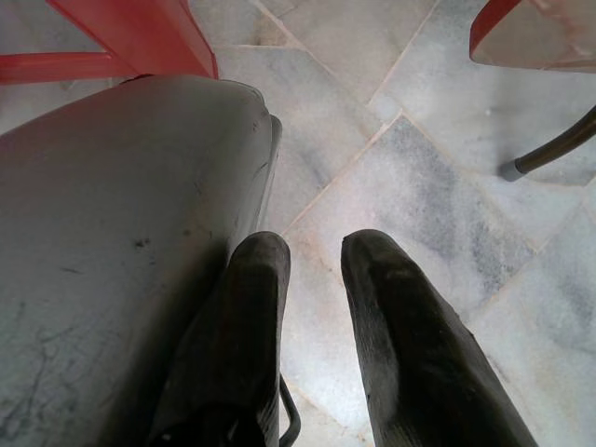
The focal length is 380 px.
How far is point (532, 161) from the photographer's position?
1.563ft

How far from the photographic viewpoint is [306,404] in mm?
532

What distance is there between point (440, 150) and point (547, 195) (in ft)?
0.551

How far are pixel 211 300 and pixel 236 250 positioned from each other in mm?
15

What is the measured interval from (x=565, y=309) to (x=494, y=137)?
27.0 centimetres

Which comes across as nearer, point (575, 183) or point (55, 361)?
point (55, 361)

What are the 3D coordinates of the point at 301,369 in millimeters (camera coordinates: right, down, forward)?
(5, 211, 528)

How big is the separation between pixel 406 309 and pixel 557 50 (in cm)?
20.3

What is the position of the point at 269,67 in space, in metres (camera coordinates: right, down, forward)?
(-0.037, -0.201, 0.499)

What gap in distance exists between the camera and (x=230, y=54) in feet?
1.618

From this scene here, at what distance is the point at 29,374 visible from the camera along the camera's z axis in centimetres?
7.3

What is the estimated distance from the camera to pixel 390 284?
67 mm

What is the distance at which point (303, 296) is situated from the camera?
525 mm

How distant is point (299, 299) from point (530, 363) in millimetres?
349

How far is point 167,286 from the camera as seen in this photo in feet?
0.234

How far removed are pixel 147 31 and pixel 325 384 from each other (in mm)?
477

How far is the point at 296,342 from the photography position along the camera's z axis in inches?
20.73

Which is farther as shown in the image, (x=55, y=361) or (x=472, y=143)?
(x=472, y=143)

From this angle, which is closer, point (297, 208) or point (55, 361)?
point (55, 361)

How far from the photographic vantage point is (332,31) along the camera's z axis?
0.500 meters

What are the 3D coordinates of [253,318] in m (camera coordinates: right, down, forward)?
(-0.007, 0.016, 0.062)
